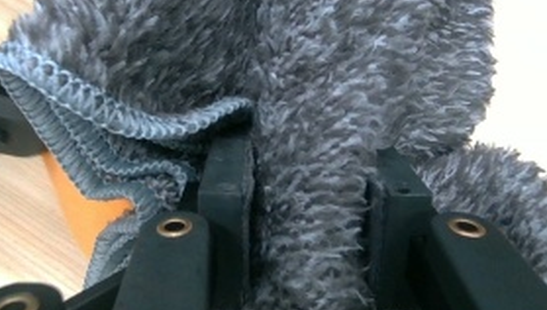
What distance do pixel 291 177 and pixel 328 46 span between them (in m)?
0.03

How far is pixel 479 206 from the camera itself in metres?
0.10

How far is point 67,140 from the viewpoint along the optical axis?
8.3cm

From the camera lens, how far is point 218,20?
85mm

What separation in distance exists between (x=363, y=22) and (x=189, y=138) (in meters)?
0.04

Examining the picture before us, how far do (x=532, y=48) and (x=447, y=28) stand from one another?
214 mm

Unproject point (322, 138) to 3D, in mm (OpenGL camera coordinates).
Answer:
(9, 3, -82)

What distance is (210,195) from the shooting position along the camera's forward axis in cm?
7.3

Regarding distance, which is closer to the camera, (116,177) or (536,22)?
(116,177)

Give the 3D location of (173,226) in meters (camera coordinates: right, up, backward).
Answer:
(-0.017, -0.012, -0.071)

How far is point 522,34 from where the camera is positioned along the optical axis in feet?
0.90

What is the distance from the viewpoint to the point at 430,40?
0.312 feet

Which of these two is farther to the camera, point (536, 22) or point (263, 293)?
point (536, 22)

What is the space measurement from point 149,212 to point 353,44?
5.5 cm

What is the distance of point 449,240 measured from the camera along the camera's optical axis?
6.8 cm

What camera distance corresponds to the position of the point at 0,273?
0.20 m

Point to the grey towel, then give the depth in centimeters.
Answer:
(316,32), 8.2 centimeters
